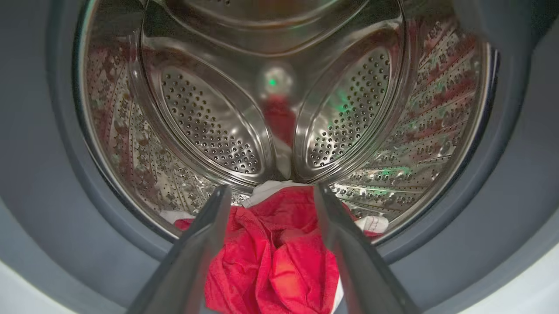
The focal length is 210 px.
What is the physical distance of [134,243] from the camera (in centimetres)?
18.3

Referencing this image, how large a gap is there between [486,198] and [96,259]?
0.272 m

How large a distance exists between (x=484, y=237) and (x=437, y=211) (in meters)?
0.037

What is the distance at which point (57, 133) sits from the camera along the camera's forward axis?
0.479 feet

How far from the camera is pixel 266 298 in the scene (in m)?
0.182

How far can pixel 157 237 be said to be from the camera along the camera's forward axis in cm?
20.7

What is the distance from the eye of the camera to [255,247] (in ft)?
0.679

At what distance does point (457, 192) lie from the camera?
15.2cm

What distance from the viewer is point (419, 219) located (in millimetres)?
180

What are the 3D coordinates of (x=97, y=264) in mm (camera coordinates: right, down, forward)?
(-131, 70, 145)

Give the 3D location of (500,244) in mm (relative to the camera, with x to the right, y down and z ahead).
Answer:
(137, 47, 125)

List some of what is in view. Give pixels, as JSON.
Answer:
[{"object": "steel drum", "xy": [205, 126]}, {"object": "clothes", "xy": [279, 262]}]

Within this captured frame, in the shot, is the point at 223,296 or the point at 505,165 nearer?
the point at 505,165

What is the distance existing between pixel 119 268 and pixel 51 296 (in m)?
0.042

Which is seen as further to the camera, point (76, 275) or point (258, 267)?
point (258, 267)

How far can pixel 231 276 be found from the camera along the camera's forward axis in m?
0.190

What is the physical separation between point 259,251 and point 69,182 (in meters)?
0.162
